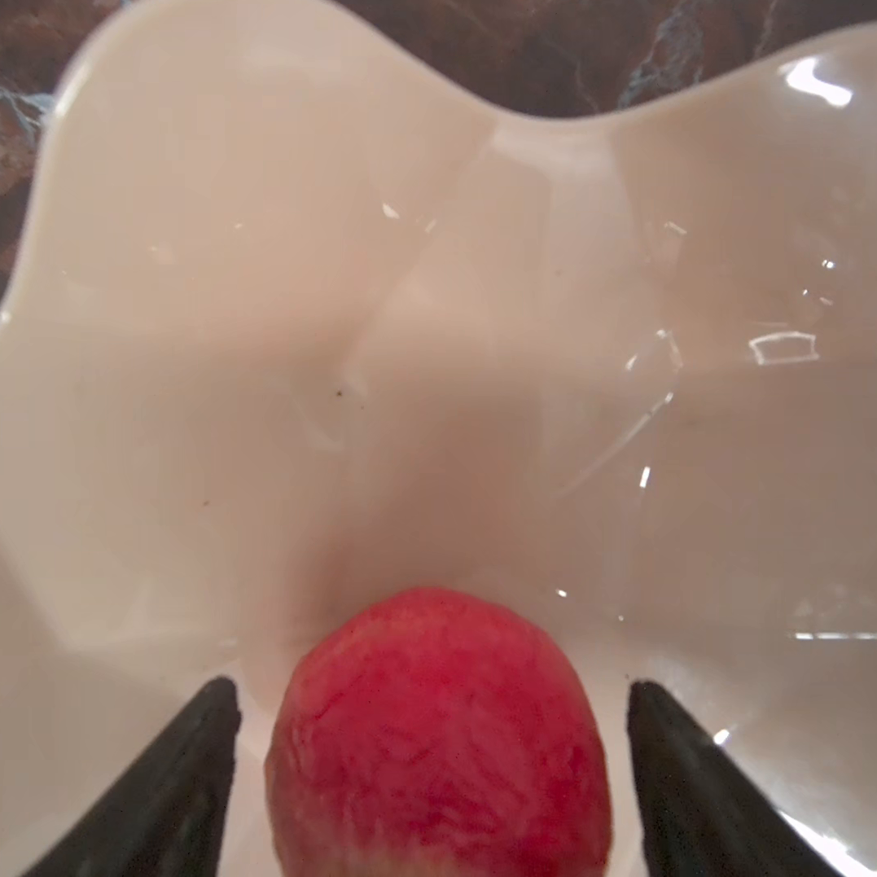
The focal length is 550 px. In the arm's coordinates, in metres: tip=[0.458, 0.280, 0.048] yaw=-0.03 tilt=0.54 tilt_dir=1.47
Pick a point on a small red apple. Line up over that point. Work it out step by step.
Small red apple: at (437, 769)
Where the gripper would land: (418, 706)
Error right in the image ≈ 0.001 m
Error up in the image ≈ 0.003 m
Image right, in the arm's axes = (cos(yaw), sin(yaw)) = (cos(-0.03), sin(-0.03)) = (1.000, -0.030)
Image up, in the arm's axes = (-sin(yaw), cos(yaw)) = (0.030, 1.000)
Move = error right × image right + error up × image up = 0.001 × (1.000, -0.030) + 0.003 × (0.030, 1.000) = (0.001, 0.003) m
New position = tip + move = (0.458, 0.280) + (0.001, 0.003) = (0.459, 0.283) m
Distance to move = √(0.001² + 0.003²) = 0.003 m
Lined up to begin with (within 0.02 m)? 0.003 < 0.02, so yes
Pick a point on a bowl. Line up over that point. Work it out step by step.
Bowl: at (638, 373)
Where the gripper would land: (418, 706)
Error right in the image ≈ 0.040 m
Error up in the image ≈ 0.054 m
Image right, in the arm's axes = (cos(yaw), sin(yaw)) = (cos(-0.03), sin(-0.03)) = (1.000, -0.030)
Image up, in the arm's axes = (-sin(yaw), cos(yaw)) = (0.030, 1.000)
Move = error right × image right + error up × image up = 0.040 × (1.000, -0.030) + 0.054 × (0.030, 1.000) = (0.042, 0.053) m
New position = tip + move = (0.458, 0.280) + (0.042, 0.053) = (0.500, 0.333) m
Distance to move = √(0.042² + 0.053²) = 0.068 m
Lined up to begin with (within 0.02 m)? 0.068 ≥ 0.02, so no
